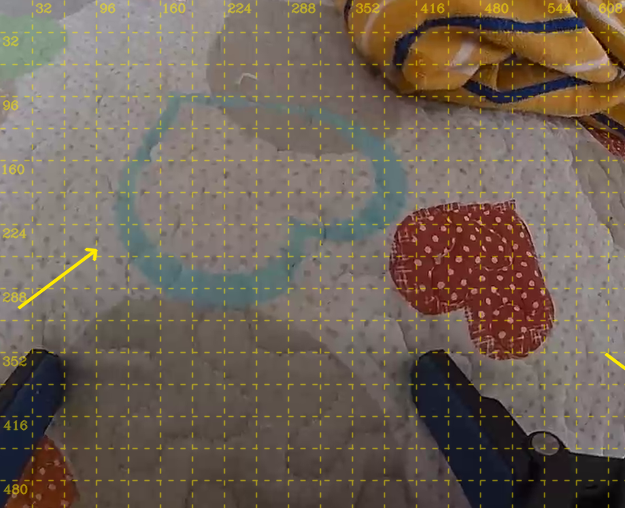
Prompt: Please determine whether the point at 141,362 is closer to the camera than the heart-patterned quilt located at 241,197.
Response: yes

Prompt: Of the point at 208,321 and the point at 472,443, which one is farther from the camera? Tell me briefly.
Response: It's the point at 208,321.

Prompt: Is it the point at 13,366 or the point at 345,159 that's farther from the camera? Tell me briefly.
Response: The point at 345,159, it's more distant.

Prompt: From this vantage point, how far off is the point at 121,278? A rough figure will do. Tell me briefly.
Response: The point at 121,278 sits about 10cm away.

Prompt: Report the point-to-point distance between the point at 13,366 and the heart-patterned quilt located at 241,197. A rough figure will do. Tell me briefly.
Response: About 8cm.

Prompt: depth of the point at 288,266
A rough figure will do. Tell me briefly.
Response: Somewhere near 12cm.

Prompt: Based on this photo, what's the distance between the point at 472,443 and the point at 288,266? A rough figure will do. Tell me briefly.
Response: They're about 7cm apart.

